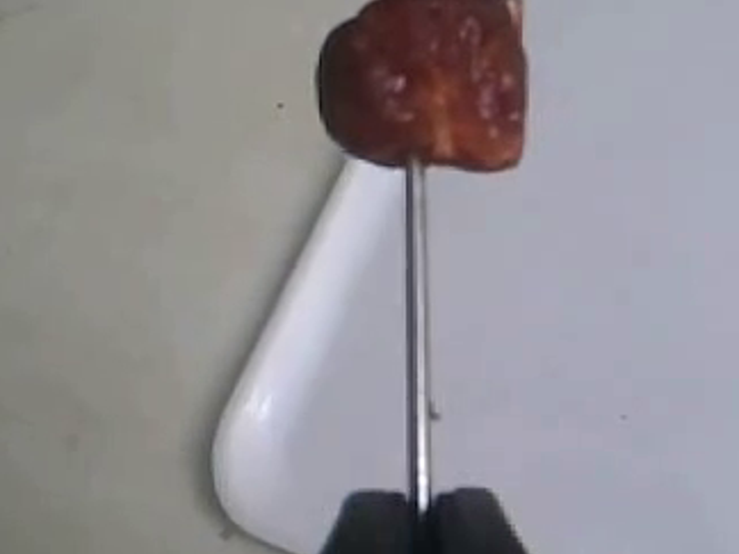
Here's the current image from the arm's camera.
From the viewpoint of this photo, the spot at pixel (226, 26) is 43.3 cm away.
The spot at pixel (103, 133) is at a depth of 43.6 cm.
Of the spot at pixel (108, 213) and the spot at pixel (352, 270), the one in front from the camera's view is the spot at pixel (352, 270).
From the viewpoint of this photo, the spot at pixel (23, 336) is 40.0 cm away.
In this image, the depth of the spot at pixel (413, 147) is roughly 10.9 cm.
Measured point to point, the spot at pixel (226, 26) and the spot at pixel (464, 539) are 35.7 cm apart.
